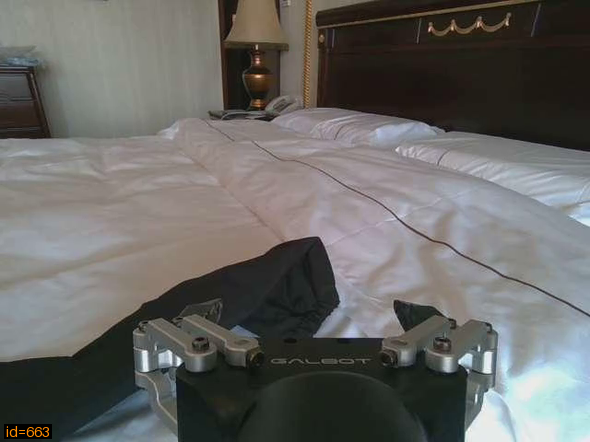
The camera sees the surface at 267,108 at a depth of 236.5 centimetres.
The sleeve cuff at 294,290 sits 44.1 centimetres from the camera.
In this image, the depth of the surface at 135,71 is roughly 329.0 centimetres.
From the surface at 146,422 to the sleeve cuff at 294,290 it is 20.4 centimetres.
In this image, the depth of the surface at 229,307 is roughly 37.3 centimetres.
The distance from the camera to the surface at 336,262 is 55.1 centimetres.
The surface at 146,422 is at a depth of 32.6 centimetres.
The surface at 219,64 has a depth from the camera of 365.7 centimetres.
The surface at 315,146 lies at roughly 106.1 centimetres from the camera.
